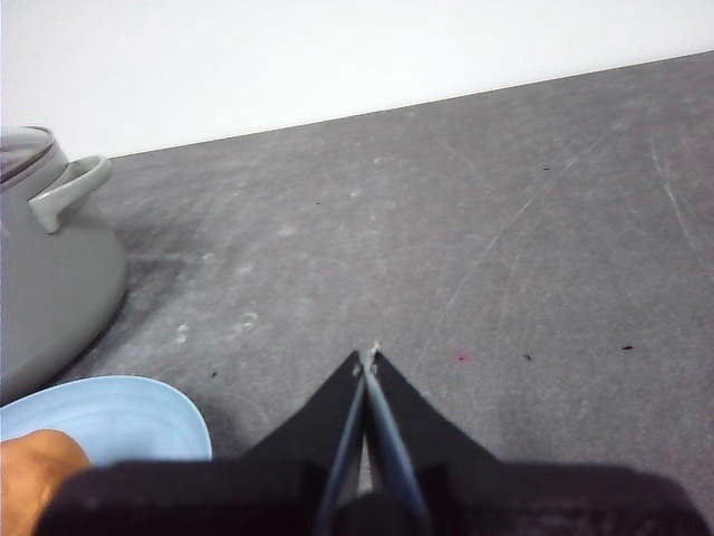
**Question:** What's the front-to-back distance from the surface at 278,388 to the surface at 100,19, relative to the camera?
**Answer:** approximately 39.5 cm

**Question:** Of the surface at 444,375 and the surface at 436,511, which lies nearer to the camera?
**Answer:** the surface at 436,511

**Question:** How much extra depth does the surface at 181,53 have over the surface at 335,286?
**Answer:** approximately 33.5 cm

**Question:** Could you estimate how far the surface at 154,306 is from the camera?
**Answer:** approximately 41.1 cm

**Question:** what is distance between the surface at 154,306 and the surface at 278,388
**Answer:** approximately 16.5 cm

